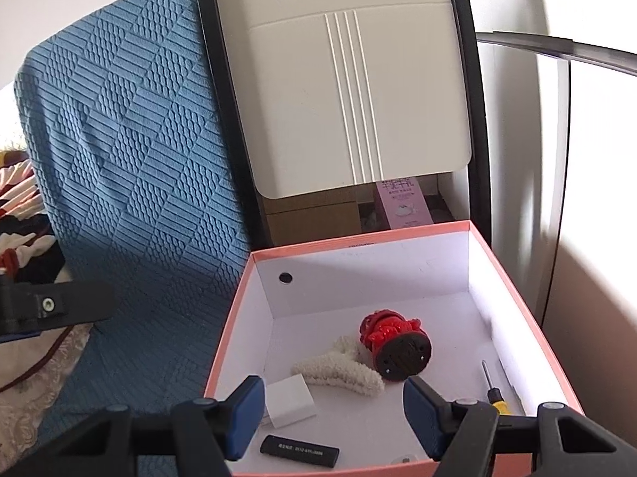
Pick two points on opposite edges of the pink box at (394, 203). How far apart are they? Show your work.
Physical size ≈ 18.0 cm
Edge pixels: (376, 207), (425, 199)
Size in the image = √((425 − 376)² + (207 − 199)²) = 50 px
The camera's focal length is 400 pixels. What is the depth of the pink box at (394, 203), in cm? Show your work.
Distance = focal length × physical size / size in the image = 400 × 18.0 / 50 = 144.0 cm
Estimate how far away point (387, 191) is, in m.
1.411
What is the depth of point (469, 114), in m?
0.469
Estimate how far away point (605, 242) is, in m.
0.411
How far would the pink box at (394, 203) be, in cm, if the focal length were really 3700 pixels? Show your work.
Distance = focal length × physical size / size in the image = 3700 × 18.0 / 50 = 1332.0 cm
